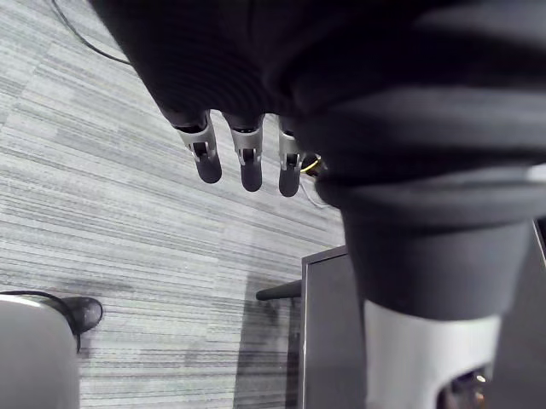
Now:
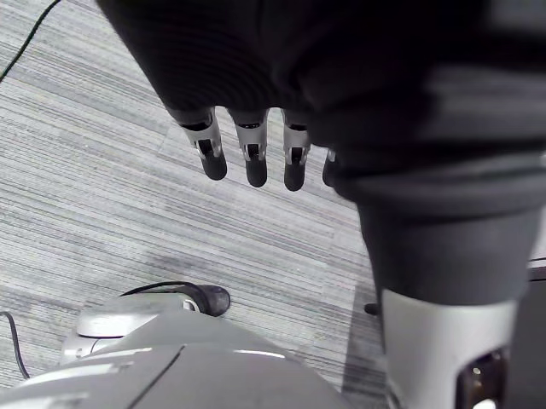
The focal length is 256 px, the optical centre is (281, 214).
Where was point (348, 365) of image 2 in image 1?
[242, 352]
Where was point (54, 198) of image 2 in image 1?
out of view
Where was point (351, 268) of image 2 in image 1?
[242, 260]
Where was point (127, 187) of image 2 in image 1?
out of view
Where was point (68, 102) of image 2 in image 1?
out of view
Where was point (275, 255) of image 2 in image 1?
[159, 254]
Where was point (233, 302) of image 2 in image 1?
[107, 311]
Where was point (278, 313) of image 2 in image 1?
[165, 316]
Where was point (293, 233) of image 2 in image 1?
[179, 230]
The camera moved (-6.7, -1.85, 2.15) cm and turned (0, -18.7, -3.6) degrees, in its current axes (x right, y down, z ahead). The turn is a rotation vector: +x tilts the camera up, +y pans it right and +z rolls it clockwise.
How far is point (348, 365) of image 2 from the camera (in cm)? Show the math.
Match in image 1: (242, 352)
Lens distortion: small
Corrected for the turn = (242, 352) rotated by (0, 18.7, 3.6) degrees = (318, 352)
Parallax in x = 318 − 348 = -30 px
Pixels from centre = 318 − 281 = 37 px
Depth = (focal length × move right − pixels from centre × move ahead) ÷ parallax = (256 × (-6.7) − 37 × 2.15) ÷ (-30) = (-1715.2 − 79.55) ÷ (-30) = -1794.75 ÷ (-30) = 59.8 cm
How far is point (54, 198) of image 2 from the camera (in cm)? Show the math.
Match in image 1: out of view, so can't triangulate
Depth ≈ 50.1 cm
